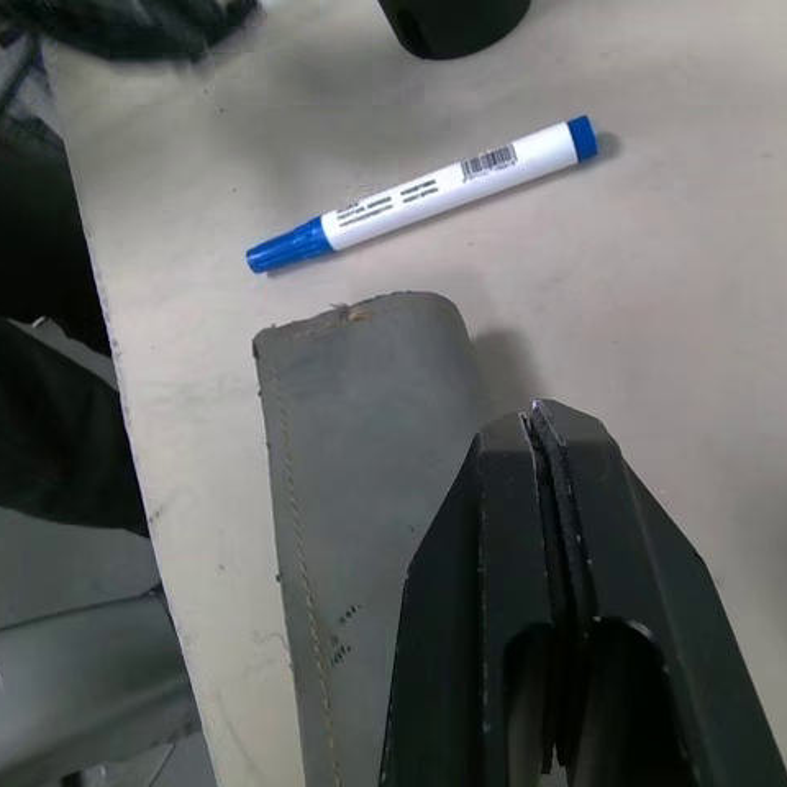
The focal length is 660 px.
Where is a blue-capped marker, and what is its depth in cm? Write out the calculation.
Position in the image: (554, 148)
Opposite edges: (248, 263), (593, 133)
Size in the image = sqrt((593 - 248)**2 + (263 - 133)**2) = 369 px
Actual size ~ 12.3 cm
Depth = focal length * actual size / size in the image = 660 * 12.3 / 369 = 22.0 cm
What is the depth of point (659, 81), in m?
0.221
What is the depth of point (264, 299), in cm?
23.3
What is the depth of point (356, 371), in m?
0.160
